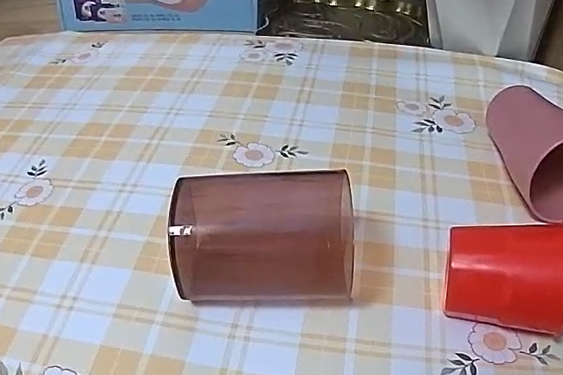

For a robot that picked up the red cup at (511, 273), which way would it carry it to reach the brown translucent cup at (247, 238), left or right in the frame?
Left.
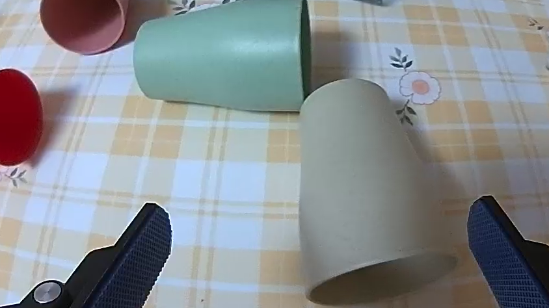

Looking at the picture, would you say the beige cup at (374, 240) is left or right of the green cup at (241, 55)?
Right.
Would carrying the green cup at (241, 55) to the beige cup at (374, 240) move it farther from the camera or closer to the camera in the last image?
Closer.
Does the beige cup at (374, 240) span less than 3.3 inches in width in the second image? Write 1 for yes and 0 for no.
1
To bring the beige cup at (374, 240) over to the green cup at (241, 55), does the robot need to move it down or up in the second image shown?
Up.
